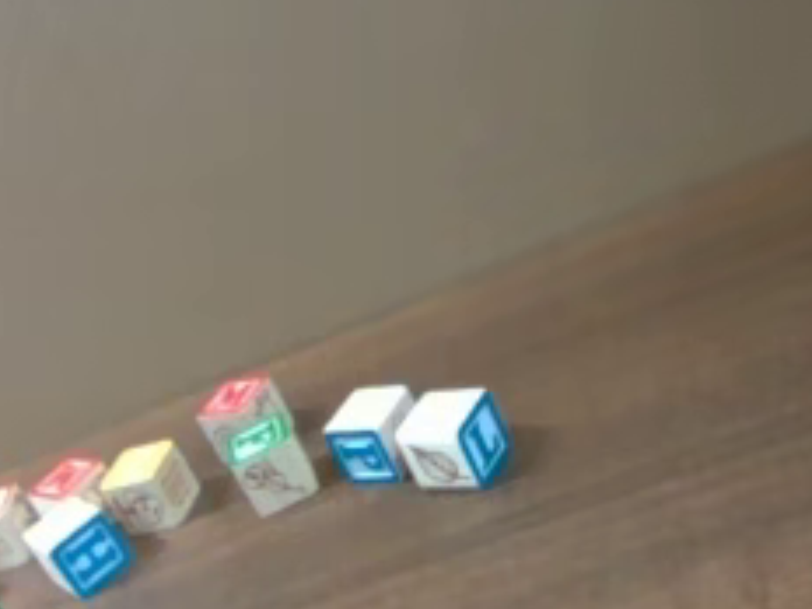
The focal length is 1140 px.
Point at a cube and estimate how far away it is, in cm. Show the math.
Position in the image: (456, 446)
Edges: (397, 439), (509, 439)
Span in pixels = 509 − 397 = 112 px
Actual span ≈ 4.5 cm
Depth = focal length × actual span ÷ span in pixels = 1140 × 4.5 ÷ 112 = 45.8 cm
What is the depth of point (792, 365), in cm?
43.9
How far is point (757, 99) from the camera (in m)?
0.61
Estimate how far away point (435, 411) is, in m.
0.46
